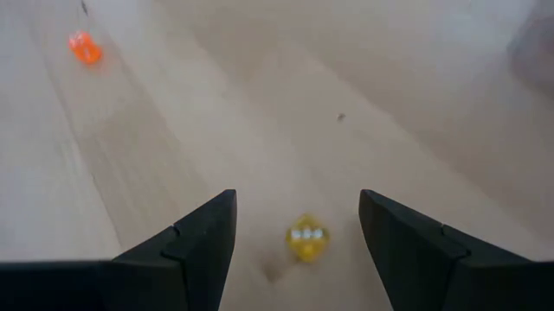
wrist frame vert delta from the gripper axis to the little yellow die (meters) = 0.019 down
the little yellow die camera depth (meters) = 0.117
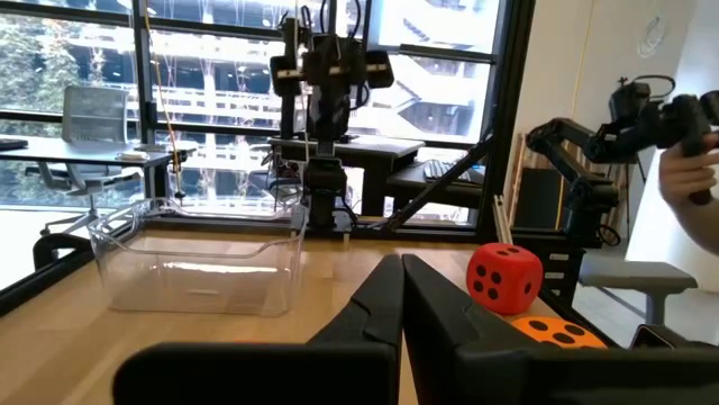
wrist frame vert delta from the gripper axis to the red die at <503, 277> (meters) = 0.206 down
the orange die at <551, 330> camera depth (meters) = 0.336
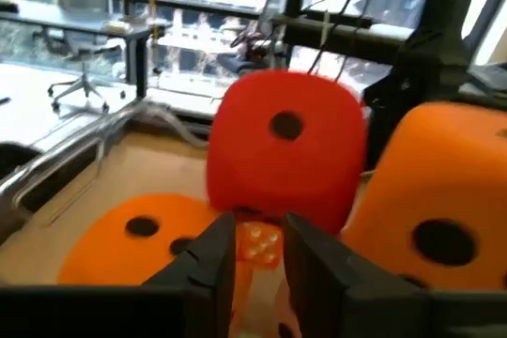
wrist frame vert delta from the gripper axis to the red die at <285, 149> (meters) = 0.013 up
the red die at <285, 149> camera depth (meters) = 0.156
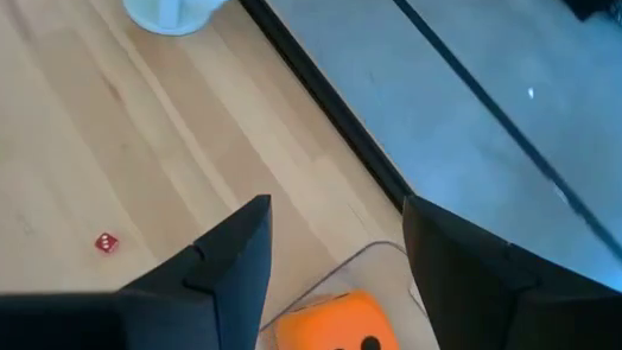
wrist frame vert delta from the gripper axis to the die at <332, 336> (meters) = 0.188 down
the die at <332, 336> camera depth (meters) = 0.298
